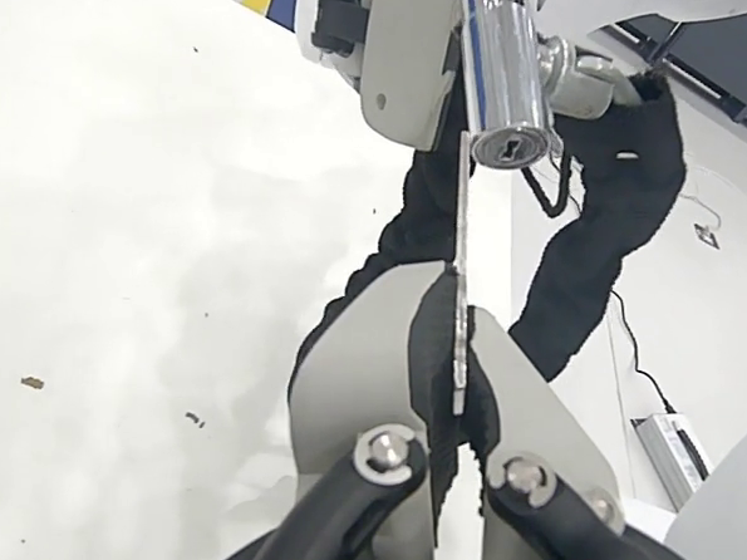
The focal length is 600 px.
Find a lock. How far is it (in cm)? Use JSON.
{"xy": [502, 59], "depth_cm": 13.4}
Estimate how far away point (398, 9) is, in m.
0.180
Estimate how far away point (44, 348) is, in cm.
31.8
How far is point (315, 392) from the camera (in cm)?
10.6
